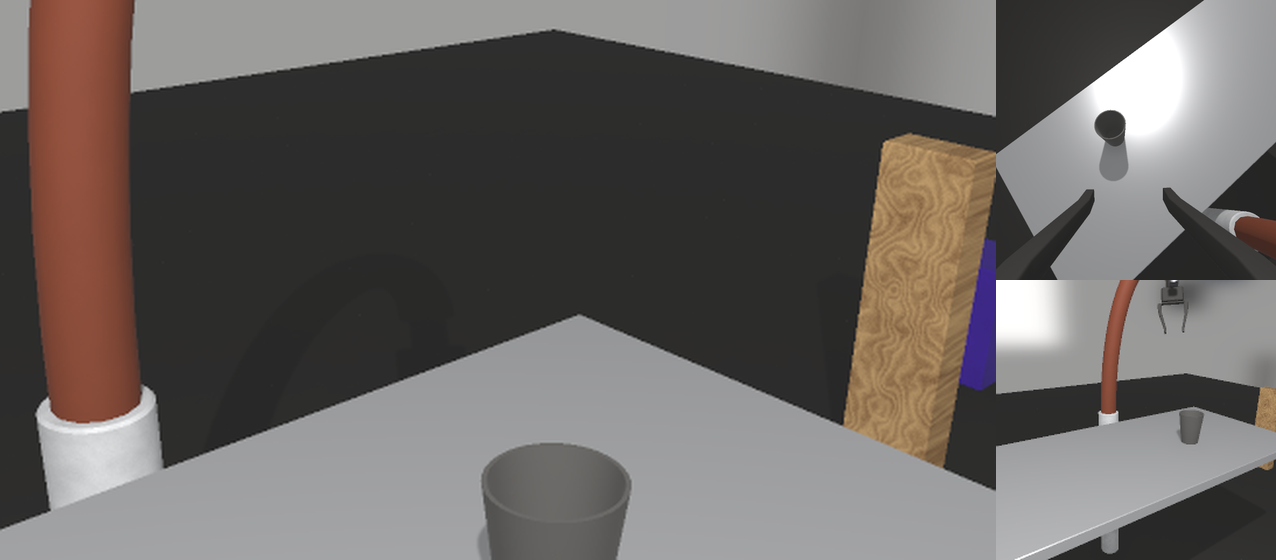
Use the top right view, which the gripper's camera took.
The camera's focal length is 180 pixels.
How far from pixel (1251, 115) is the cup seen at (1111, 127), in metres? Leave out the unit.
0.438
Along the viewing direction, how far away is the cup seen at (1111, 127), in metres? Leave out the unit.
0.560
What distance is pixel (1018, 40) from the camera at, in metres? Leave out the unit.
1.714
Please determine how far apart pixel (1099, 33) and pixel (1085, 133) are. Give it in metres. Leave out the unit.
1.522
